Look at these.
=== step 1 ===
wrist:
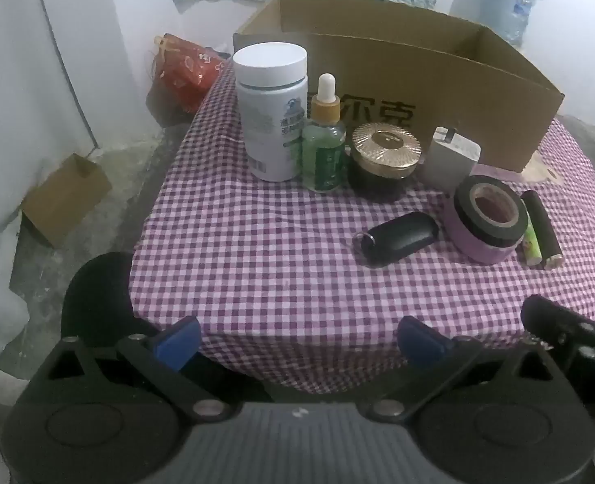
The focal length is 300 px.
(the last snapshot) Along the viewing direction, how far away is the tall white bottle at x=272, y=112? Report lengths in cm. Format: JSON {"value_cm": 19.2}
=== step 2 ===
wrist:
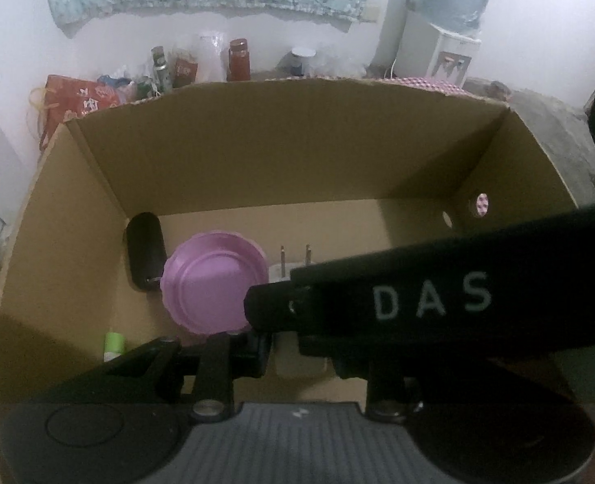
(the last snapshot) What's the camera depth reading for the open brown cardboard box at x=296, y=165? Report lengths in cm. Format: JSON {"value_cm": 21.8}
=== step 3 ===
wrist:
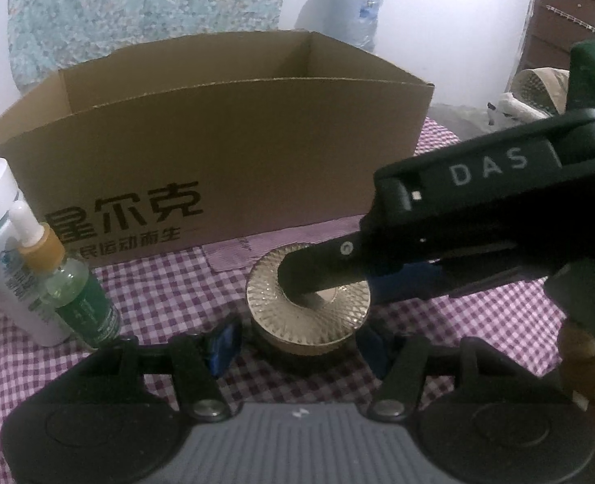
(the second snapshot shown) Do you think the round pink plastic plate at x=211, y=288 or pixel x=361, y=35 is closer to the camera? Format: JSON {"value": "round pink plastic plate at x=211, y=288"}
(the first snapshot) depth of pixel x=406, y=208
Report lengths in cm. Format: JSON {"value_cm": 23.6}
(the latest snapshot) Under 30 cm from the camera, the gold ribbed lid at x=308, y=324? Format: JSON {"value": true}
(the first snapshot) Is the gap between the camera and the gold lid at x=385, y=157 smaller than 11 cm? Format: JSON {"value": false}
